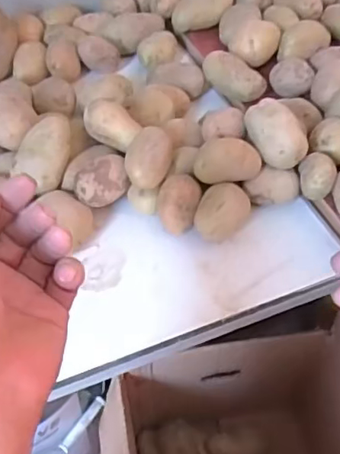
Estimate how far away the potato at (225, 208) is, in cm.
58.0
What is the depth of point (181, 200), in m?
0.581
